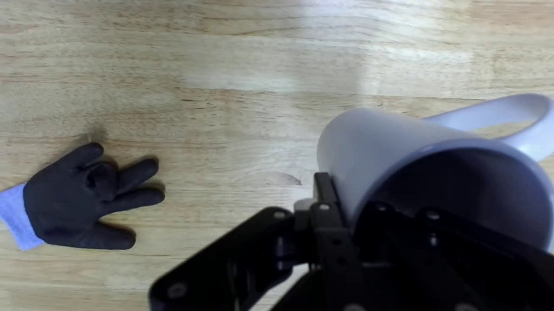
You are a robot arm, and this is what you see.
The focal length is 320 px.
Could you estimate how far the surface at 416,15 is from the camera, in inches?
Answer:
11.6 inches
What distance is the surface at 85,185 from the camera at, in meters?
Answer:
0.326 meters
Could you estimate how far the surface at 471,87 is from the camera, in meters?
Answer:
0.319 meters
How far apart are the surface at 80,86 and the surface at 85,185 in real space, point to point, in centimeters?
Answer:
10.0 centimeters
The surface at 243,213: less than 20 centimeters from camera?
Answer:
no
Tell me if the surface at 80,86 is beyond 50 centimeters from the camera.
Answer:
no
